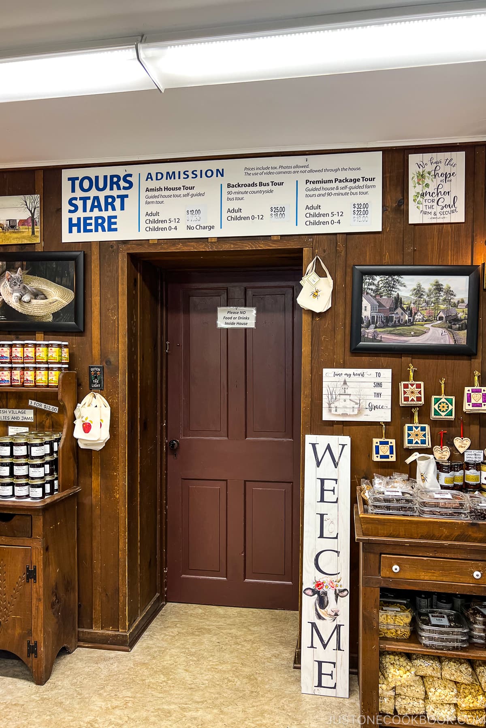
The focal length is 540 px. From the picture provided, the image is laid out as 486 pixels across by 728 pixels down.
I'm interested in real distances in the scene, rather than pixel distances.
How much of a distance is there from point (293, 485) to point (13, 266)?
6.73 ft

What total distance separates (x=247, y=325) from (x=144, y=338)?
632mm

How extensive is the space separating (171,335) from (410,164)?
1685 millimetres

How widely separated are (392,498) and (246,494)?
4.12ft

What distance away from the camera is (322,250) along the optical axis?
107 inches

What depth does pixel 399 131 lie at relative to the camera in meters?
2.49

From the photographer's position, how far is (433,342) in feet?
8.53

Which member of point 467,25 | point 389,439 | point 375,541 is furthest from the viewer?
point 389,439

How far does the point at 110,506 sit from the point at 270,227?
1.71 metres

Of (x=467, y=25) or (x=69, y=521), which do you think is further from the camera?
(x=69, y=521)

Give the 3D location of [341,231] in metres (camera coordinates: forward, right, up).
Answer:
(2.67, 0.49, 0.66)

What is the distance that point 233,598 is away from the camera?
3348mm

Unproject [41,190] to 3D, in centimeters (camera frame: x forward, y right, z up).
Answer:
(293, -110, 95)

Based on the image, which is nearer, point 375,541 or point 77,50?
point 77,50

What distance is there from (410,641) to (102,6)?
261 centimetres

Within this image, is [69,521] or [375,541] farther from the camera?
[69,521]

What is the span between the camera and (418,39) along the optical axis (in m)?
1.61

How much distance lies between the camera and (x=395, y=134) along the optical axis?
253 centimetres

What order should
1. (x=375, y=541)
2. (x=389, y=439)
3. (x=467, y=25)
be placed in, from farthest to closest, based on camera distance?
(x=389, y=439) > (x=375, y=541) > (x=467, y=25)

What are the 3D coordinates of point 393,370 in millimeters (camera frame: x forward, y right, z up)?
(2650, 747, -33)

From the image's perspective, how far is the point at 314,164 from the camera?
268 cm

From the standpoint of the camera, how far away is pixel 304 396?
2.72 meters

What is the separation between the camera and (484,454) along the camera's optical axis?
2.53 meters
